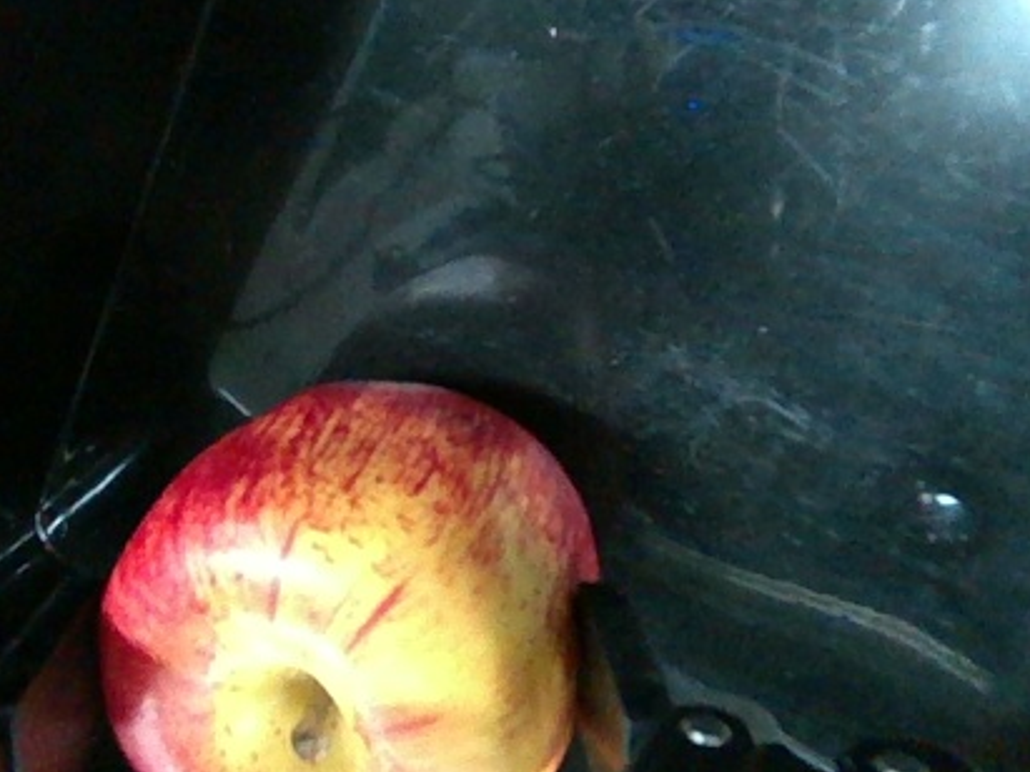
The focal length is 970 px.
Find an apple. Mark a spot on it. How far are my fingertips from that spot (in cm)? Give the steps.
Where the fingertips would meet: at (343, 651), depth: about 16.4 cm
Apple: at (349, 625), depth: about 12.2 cm
Forward = object depth - fingertip depth = 12.2 - 16.4 = -4.2 cm
Right of the fingertips: about 0.3 cm
Down from the fingertips: about -1.9 cm
Total distance = sqrt(forward^2 + right^2 + down^2) = sqrt((-4.2)^2 + 0.3^2 + (-1.9)^2) = 4.6 cm
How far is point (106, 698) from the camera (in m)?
0.14
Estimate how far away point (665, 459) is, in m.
0.17
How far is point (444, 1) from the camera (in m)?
0.16
